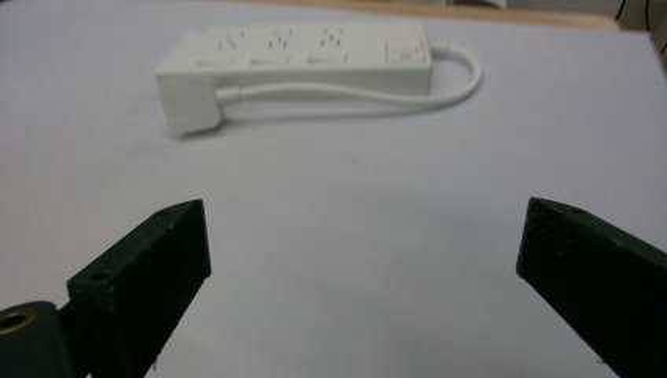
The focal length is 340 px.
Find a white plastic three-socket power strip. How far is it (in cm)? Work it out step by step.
Location: (232, 65)
Edges: (160, 84), (470, 52)
Span in pixels = sqrt((470 - 160)^2 + (84 - 52)^2) = 312 px
Actual span: about 23.9 cm
Depth = focal length * actual span / span in pixels = 340 * 23.9 / 312 = 26.0 cm
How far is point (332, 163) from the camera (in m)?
0.213
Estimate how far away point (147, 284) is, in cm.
6.6
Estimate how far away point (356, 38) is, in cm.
27.7
